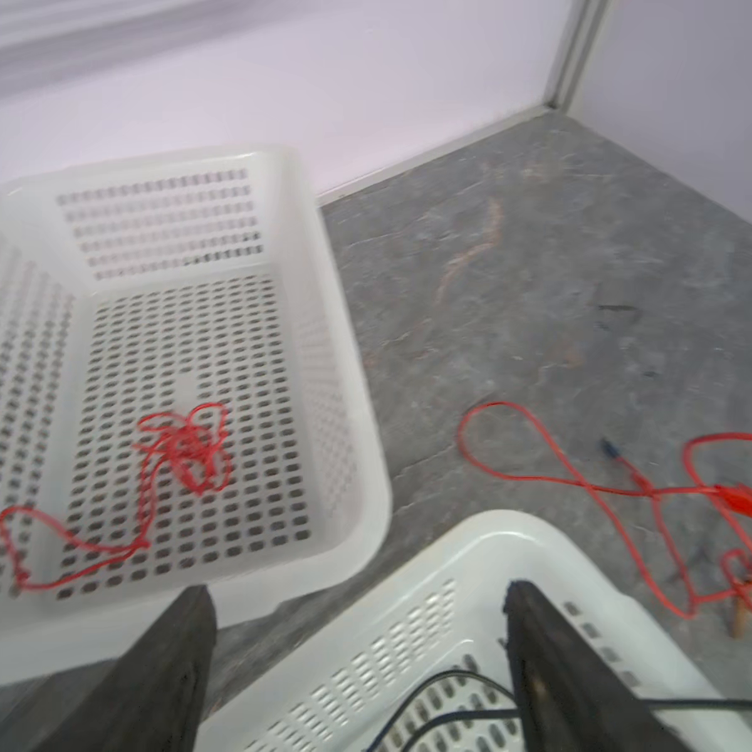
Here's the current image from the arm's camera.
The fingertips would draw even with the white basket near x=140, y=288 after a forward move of 35.4 cm.
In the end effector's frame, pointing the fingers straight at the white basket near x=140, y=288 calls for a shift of 20.7 cm to the left and 3.3 cm down.
